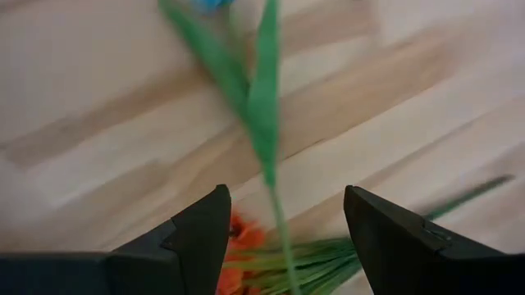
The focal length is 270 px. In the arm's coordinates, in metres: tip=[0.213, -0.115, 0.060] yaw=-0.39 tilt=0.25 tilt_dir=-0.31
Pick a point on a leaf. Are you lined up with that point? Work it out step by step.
Leaf: at (264, 106)
Going straight down, the gripper lands at: (253, 144)
Gap right in the picture ≈ 0.007 m
Gap up in the picture ≈ 0.025 m
Picture right, in the arm's axes = (cos(yaw), sin(yaw)) = (cos(-0.39), sin(-0.39)) = (0.925, -0.380)
Picture up, in the arm's axes = (-sin(yaw), cos(yaw)) = (0.380, 0.925)
Move = gap right · picture right + gap up · picture up = 0.007 · (0.925, -0.380) + 0.025 · (0.380, 0.925) = (0.016, 0.020) m
Target = tip + move = (0.213, -0.115) + (0.016, 0.020) = (0.229, -0.095) m
Distance to move = √(0.016² + 0.020²) = 0.026 m
Lined up (within 0.02 m)? 0.026 ≥ 0.02, so no
